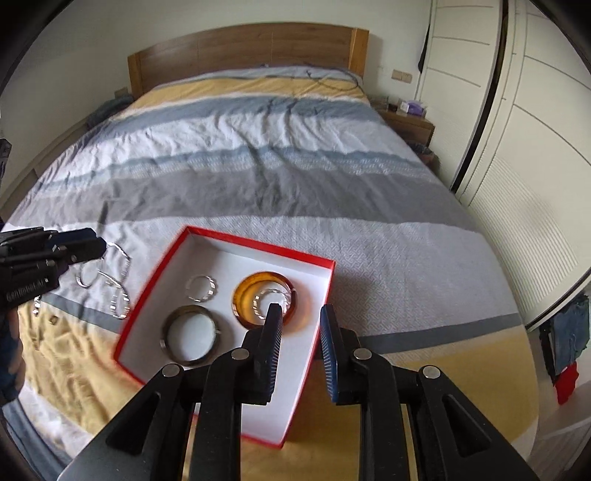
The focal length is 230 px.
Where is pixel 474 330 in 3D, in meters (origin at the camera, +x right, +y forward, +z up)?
(0.233, 0.227, -0.105)

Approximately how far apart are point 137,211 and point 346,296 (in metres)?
0.397

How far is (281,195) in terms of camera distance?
1.221 feet

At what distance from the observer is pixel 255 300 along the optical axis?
0.258m

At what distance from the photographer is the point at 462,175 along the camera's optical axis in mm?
1035

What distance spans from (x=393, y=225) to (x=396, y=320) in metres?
0.162

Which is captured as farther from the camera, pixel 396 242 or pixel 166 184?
pixel 166 184

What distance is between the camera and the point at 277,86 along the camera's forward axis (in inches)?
39.07

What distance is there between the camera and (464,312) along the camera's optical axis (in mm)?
246

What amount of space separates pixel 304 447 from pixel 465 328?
0.240 metres

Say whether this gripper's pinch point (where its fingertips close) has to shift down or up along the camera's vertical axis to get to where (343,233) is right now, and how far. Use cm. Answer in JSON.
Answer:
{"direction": "up", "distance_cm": 6.3}

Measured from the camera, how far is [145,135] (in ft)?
2.028

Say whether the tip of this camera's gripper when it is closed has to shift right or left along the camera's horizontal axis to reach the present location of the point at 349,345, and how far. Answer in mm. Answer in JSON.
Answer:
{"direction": "right", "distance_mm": 19}

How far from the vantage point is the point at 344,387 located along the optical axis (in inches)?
2.61

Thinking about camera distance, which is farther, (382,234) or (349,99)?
(349,99)

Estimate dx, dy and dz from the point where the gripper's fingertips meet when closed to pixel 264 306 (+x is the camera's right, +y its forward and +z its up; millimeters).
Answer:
(-43, 126, -26)

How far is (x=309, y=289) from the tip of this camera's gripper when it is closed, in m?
0.140

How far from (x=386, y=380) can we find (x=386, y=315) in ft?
0.657

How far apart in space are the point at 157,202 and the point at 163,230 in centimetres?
9.0

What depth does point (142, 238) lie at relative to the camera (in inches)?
12.17

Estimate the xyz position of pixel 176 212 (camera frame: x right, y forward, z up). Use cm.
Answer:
(-21.3, 34.6, 6.8)

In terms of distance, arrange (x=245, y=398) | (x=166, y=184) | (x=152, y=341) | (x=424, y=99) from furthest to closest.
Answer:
(x=424, y=99) → (x=166, y=184) → (x=152, y=341) → (x=245, y=398)

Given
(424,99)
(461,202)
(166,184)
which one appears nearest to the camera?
(166,184)

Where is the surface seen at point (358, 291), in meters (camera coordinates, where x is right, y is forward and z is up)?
(0.069, 0.265, -0.047)

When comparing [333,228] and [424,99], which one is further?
[424,99]

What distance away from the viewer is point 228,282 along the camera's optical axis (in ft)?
0.893

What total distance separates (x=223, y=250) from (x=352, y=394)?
0.264 meters
